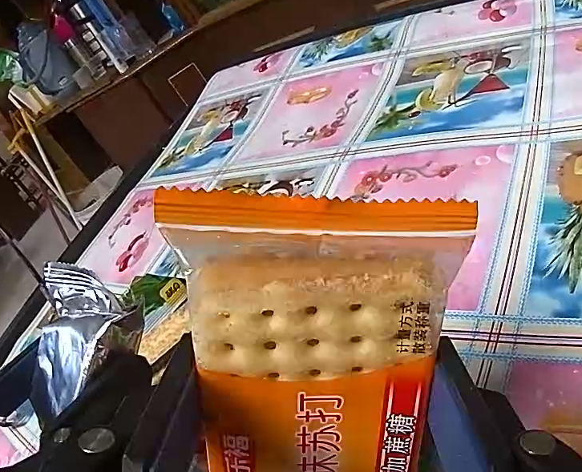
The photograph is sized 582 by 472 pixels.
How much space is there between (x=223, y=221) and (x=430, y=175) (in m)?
0.228

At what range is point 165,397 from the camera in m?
0.093

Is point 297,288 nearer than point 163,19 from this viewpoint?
Yes

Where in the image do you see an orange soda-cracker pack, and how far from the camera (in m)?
(313, 370), 0.102 m

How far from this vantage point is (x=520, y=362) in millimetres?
185

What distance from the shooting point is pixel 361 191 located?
33.0 cm

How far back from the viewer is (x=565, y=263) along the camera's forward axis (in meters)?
0.204

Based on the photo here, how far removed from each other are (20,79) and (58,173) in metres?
0.483

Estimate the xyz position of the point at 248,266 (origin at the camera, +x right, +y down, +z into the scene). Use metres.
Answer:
(-0.009, 0.006, 0.100)

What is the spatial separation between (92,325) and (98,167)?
2.106 meters

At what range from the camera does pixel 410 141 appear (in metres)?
0.339

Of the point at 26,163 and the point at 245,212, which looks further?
the point at 26,163

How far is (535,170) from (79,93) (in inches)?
68.27

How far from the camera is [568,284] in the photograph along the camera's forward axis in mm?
196

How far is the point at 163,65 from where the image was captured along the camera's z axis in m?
1.459

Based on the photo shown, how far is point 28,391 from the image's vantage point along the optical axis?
0.659 feet

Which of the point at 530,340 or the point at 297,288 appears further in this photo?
the point at 530,340

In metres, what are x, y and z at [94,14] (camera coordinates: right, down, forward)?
(-0.705, -0.774, 1.519)
